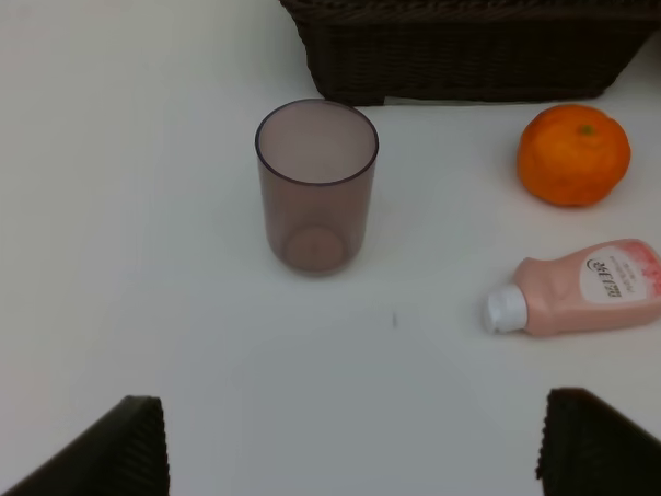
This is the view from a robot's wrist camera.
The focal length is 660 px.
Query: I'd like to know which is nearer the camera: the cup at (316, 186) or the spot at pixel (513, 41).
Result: the cup at (316, 186)
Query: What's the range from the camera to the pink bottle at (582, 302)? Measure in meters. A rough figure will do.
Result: 0.40 m
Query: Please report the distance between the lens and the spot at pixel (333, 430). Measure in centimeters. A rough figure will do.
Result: 38 cm
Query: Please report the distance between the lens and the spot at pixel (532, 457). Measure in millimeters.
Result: 373 mm
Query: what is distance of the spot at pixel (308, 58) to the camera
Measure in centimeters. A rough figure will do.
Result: 51 cm
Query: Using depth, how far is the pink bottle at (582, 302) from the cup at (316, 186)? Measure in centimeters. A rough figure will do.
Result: 18 cm
